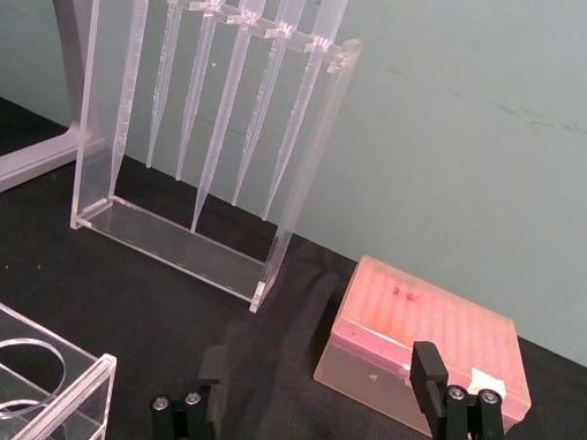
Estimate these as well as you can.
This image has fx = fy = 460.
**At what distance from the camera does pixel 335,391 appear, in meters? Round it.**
0.28 meters

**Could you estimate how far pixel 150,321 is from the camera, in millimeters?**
301 millimeters

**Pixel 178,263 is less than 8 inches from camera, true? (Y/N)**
N

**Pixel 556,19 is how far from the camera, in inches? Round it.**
18 inches

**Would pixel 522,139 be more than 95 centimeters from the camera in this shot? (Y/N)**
N

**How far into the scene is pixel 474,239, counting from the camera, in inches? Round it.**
23 inches

